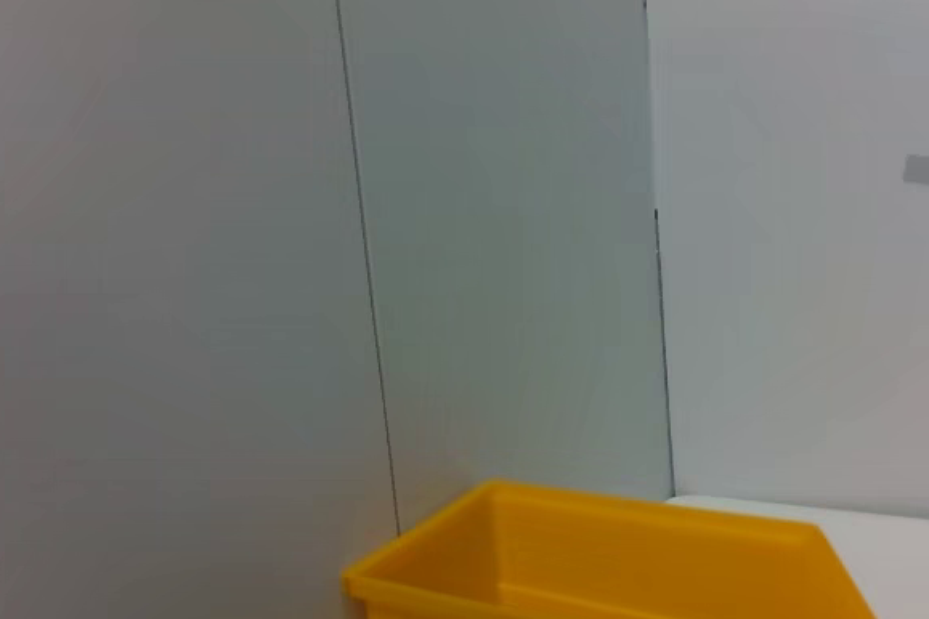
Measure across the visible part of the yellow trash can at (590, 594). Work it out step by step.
Physical size ≈ 23.8 cm
Endpoints: (347, 594), (860, 594)
Size in the image = 860 − 347 = 513 px
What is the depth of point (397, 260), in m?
0.498
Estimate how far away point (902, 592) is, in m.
0.636
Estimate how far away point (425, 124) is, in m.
0.516
